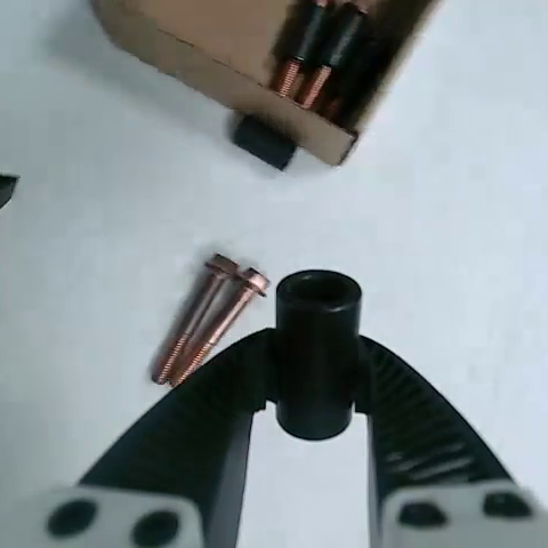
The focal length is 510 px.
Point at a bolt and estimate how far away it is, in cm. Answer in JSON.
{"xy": [222, 268], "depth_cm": 26.9}
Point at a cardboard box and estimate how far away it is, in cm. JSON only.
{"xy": [199, 56], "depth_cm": 24.6}
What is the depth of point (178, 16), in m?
0.28
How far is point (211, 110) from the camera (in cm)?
27.8
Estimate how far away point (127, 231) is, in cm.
26.7
